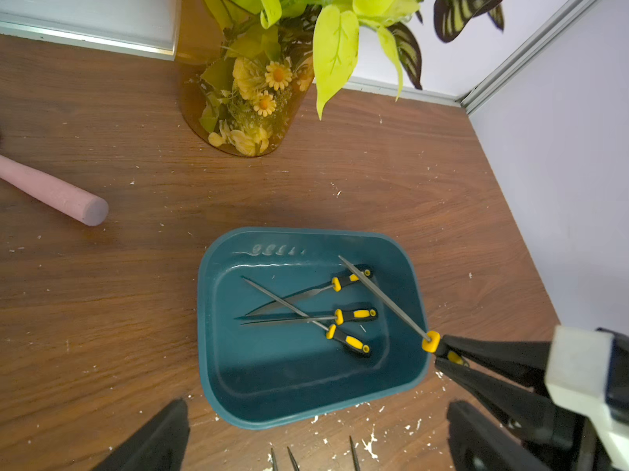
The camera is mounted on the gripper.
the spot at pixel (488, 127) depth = 65.2 cm
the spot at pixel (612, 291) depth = 49.7 cm
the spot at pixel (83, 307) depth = 23.4 cm
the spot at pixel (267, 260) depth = 31.2 cm
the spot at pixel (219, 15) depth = 22.6 cm
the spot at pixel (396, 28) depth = 24.3 cm
